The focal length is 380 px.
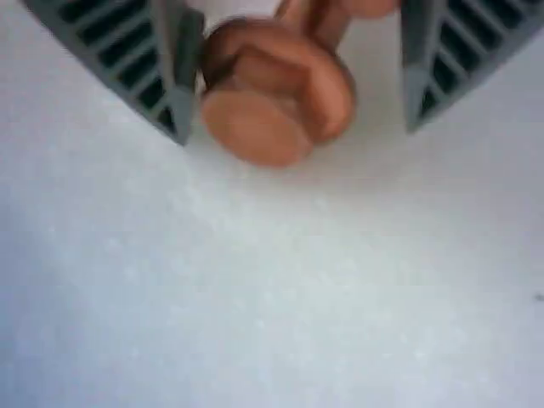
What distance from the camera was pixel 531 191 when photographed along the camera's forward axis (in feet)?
0.49

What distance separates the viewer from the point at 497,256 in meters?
0.16

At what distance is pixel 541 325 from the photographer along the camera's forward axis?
19.0 centimetres

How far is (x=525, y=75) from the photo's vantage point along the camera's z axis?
0.12m

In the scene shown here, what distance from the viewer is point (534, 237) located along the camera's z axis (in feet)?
0.53

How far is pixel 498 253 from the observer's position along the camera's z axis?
0.16 m

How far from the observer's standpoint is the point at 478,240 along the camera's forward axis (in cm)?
15.8

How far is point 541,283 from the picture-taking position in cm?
17.5
